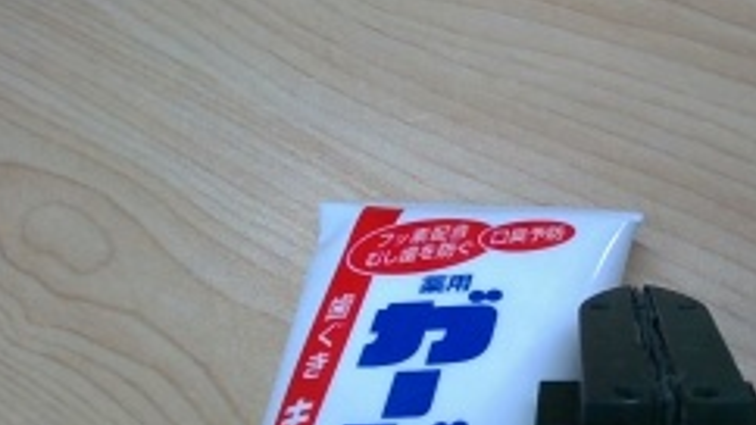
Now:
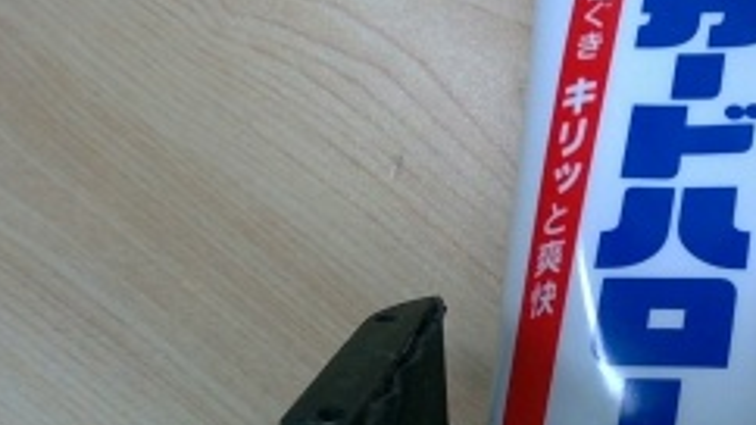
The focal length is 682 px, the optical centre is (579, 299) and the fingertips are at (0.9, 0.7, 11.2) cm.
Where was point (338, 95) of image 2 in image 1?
[119, 401]
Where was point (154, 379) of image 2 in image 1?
out of view
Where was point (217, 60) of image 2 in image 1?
[6, 369]
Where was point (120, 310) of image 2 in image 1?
out of view
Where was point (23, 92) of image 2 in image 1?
out of view
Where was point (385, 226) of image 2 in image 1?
out of view
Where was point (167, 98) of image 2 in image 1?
out of view
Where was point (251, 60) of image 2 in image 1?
[40, 368]
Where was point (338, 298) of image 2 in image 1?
out of view
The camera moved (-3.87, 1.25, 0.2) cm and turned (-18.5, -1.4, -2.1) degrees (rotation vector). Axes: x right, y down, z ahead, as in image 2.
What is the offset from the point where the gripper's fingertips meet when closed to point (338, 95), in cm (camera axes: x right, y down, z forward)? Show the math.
In image 1: (119, 401)
Lens distortion: small
Without the rotation = (119, 401) rotated by (18.5, 1.4, 2.1) degrees = (140, 162)
Parallax in x = 140 − 338 = -198 px
Pixels from centre = 140 − 579 = -439 px
Depth = (focal length × move right − pixels from centre × move ahead) / parallax = (682 × (-3.87) − (-439) × 0.2) / (-198) = (-2639.34 − (-87.8)) / (-198) = -2551.54 / (-198) = 12.9 cm
Right of the camera = (x − centre x) × depth / focal length = (338 − 579) × 12.9 / 682 = -4.6 cm
Down from the camera = (y − centre y) × depth / focal length = (95 − 299) × 12.9 / 682 = -3.9 cm
Offset = (right, down, depth) − fingertips = (-4.6, -3.9, 12.9) − (0.9, 0.7, 11.2) = (-5.5, -4.6, 1.7) cm
Between the fingers? no
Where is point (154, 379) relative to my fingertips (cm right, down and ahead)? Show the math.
In image 1: out of view, so can't triangulate
Depth ≈ 12.4 cm
Right of the camera = (x − centre x) × depth / focal length = (154 − 579) × 12.4 / 682 = -7.7 cm
Down from the camera = (y − centre y) × depth / focal length = (379 − 299) × 12.4 / 682 = 1.5 cm
Offset = (right, down, depth) − fingertips = (-7.7, 1.5, 12.4) − (0.9, 0.7, 11.2) = (-8.6, 0.8, 1.2) cm
Between the fingers? no
